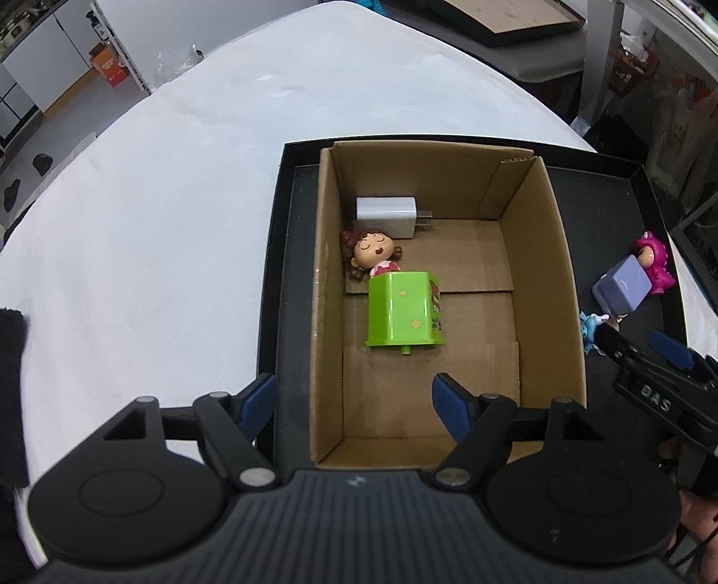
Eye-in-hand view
From the lens, the spot at (348,111) is about 347 millimetres away.
The actual distance between the spot at (170,246) and the spot at (379,388) is close to 253 millimetres.
Of the spot at (214,288) and the spot at (379,388), nearest the camera position is the spot at (379,388).
The camera's distance to the spot at (170,246) is greater than its distance to the spot at (378,216) by 68 millimetres.
The camera sees the spot at (608,348) at a depth of 179 millimetres.
The distance separating the spot at (214,288) and the spot at (378,216) is roughly 162 millimetres.
The straight-line distance between the spot at (348,111) and the spot at (401,161) is 187 millimetres.
